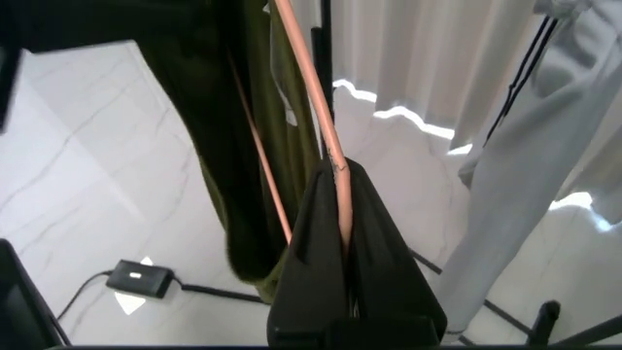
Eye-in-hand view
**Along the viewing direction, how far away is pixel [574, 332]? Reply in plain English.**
The depth is 89.7 cm.

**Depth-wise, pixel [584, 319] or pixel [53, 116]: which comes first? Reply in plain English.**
pixel [584, 319]

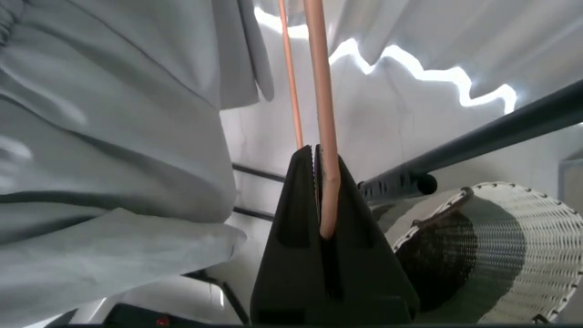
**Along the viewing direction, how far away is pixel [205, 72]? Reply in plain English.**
The depth is 28.3 cm.

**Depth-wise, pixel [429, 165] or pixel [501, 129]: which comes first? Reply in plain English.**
pixel [501, 129]

